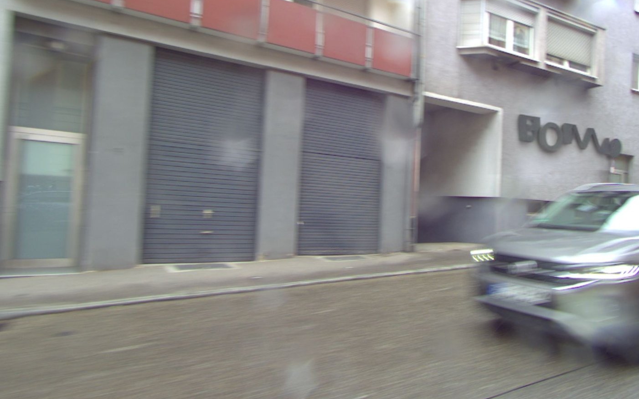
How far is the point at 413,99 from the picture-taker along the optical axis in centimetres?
1135

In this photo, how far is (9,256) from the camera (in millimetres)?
7838

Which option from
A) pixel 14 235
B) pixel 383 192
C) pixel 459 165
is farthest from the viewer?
pixel 459 165

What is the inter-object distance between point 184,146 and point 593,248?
6.97 m

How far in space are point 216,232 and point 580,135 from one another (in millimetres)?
13195

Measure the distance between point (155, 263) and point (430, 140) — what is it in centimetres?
1000

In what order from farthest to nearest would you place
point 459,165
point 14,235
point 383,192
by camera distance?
point 459,165
point 383,192
point 14,235

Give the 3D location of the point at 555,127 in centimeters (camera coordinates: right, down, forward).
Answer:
(791, -231, 1486)

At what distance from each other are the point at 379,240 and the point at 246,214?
3454mm

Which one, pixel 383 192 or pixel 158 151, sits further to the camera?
pixel 383 192

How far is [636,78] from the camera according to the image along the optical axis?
642 inches

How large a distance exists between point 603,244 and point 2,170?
29.1ft

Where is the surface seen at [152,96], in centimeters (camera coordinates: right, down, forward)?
(-310, -184, 832)

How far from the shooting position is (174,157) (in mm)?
8561

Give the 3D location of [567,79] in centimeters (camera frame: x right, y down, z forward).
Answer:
(786, -364, 1401)

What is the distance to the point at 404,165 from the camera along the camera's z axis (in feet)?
36.9

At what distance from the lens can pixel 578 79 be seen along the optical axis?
13.9 m

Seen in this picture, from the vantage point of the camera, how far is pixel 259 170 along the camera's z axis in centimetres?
941

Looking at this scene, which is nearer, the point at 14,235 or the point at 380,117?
the point at 14,235

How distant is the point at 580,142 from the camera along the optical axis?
15.5m

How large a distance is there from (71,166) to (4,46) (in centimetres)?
215

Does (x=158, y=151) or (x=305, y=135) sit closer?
(x=158, y=151)

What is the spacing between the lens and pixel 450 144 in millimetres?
14181
